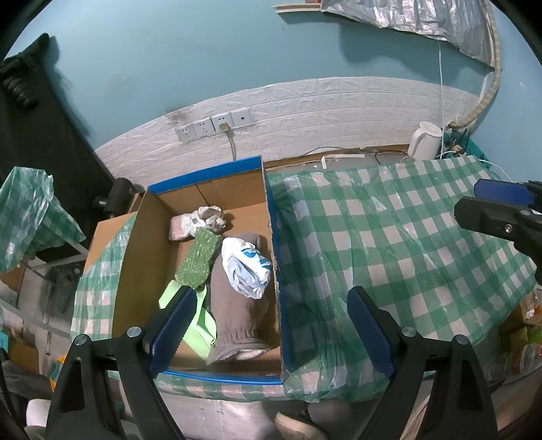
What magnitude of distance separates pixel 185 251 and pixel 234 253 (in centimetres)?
19.0

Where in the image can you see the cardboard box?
(269, 231)

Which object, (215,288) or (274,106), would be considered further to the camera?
(274,106)

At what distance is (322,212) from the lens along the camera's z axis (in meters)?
0.364

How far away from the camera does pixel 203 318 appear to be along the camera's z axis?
0.253m

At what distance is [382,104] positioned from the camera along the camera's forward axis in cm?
75.5

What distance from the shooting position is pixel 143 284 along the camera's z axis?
28.9 centimetres

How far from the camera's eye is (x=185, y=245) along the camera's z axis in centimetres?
39.1

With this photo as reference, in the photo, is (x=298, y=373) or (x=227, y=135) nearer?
(x=298, y=373)

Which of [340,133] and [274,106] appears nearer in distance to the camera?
[274,106]

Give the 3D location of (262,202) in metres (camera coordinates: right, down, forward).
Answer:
(-0.016, -0.034, 0.409)

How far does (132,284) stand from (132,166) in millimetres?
913

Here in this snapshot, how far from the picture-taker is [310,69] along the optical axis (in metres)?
0.646

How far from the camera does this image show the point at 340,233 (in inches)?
13.35

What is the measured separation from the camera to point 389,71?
2.025 feet

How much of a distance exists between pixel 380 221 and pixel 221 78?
0.728 meters

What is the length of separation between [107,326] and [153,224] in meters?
0.260

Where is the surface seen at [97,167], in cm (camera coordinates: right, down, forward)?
(-90.7, -28.9, 81.0)
